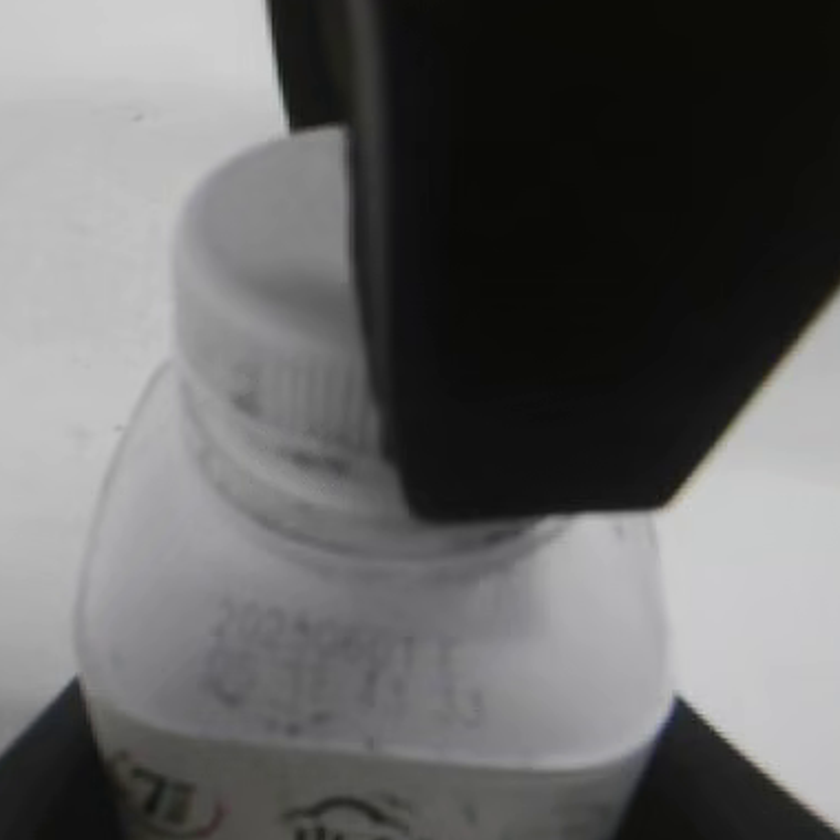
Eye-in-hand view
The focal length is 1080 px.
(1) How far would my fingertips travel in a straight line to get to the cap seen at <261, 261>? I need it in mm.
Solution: 60 mm
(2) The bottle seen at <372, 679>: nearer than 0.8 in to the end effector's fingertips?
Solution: no
